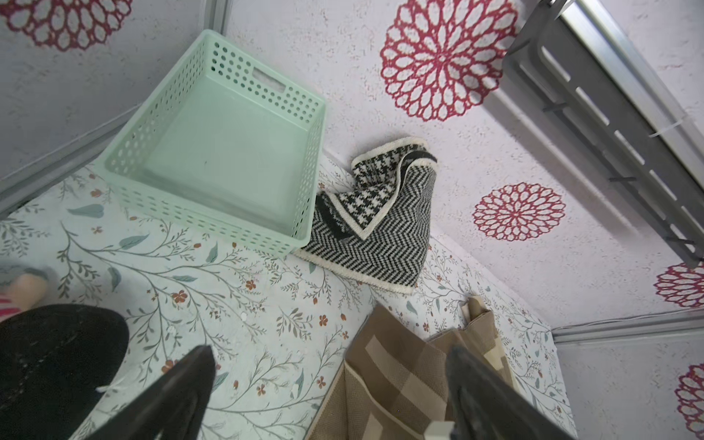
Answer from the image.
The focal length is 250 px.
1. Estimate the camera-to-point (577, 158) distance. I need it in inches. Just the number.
18.1
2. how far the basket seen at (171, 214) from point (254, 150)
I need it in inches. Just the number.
7.9
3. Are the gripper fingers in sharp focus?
No, they look blurry
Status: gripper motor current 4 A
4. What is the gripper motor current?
The gripper motor current is 4 A.
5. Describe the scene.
A pale green plastic basket and a folded black-and-white knitted item rest on a white surface with a floral print. Brown material lies between the dark gripper fingers at the bottom, and a dark rounded object is at the lower left. The pale walls behind have red flower-like medallions, and a dark rack-like object is at the upper right.
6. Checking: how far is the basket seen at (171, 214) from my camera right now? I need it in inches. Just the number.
12.8
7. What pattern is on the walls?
Red flower-like medallions
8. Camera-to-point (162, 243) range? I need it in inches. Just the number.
13.1
